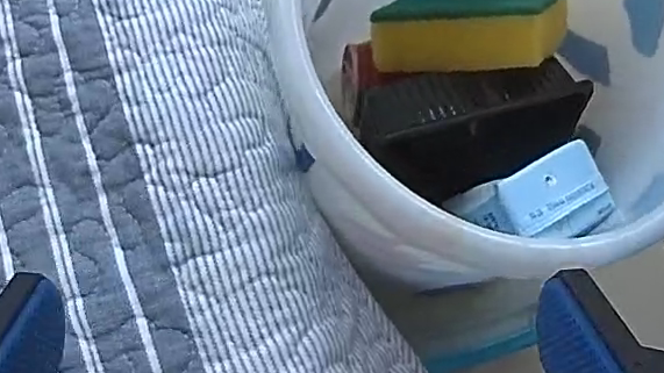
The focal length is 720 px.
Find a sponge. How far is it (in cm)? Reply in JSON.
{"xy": [468, 24], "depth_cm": 31.6}
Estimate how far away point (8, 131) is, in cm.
26.9
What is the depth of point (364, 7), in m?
0.34
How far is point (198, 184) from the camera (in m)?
0.26
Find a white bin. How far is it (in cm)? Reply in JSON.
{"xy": [514, 65], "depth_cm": 31.6}
